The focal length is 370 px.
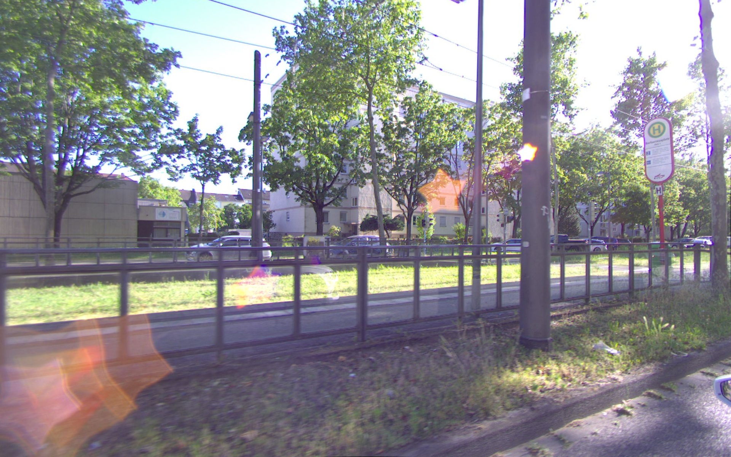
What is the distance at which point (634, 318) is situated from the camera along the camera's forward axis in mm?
5257

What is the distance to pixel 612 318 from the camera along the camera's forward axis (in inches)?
206

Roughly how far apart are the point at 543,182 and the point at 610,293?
12.4 ft

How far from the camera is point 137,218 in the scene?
3294 cm

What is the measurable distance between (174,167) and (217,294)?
24.8 m

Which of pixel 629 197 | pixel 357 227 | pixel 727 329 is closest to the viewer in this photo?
pixel 727 329

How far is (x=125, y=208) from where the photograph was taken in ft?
106

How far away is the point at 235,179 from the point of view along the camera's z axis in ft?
108

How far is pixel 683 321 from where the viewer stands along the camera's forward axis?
5325 mm

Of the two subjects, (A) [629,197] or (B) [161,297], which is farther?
(A) [629,197]

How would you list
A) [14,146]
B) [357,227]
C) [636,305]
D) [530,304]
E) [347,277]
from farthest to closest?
[357,227], [14,146], [347,277], [636,305], [530,304]

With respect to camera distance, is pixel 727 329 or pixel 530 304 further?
pixel 727 329

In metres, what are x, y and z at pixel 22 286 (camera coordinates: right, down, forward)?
(-8.25, 1.27, 8.94)

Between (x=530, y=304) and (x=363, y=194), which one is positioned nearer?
(x=530, y=304)

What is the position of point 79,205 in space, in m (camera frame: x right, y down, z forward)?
(-23.53, -2.05, 30.56)

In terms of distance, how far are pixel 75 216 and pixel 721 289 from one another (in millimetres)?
38573

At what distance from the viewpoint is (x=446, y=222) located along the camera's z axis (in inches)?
2106

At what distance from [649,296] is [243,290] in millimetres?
7967

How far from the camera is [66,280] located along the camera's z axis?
9.44m

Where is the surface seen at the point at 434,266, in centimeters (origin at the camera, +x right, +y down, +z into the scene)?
(260, 134, 1471)

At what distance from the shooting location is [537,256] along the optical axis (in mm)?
4181

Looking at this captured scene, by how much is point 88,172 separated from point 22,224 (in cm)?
838

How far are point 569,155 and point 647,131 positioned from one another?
40321 mm
